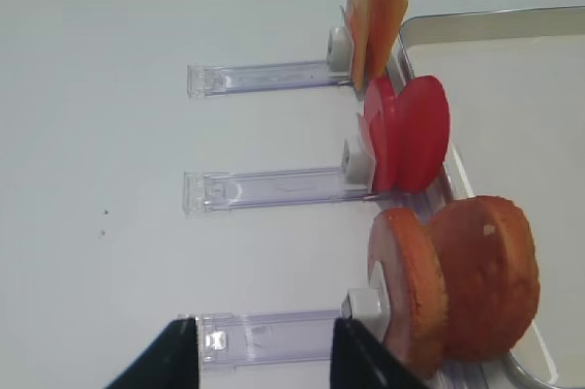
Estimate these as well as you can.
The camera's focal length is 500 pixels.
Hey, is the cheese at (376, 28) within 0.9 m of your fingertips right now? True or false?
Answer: True
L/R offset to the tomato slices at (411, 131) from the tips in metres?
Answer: Right 0.101 m
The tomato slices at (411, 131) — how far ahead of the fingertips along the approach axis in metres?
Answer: 0.233 m
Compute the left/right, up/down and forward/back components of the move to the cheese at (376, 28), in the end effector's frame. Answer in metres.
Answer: Right 0.096 m; up 0.066 m; forward 0.341 m
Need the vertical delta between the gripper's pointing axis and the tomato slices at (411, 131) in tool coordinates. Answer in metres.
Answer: Up 0.003 m
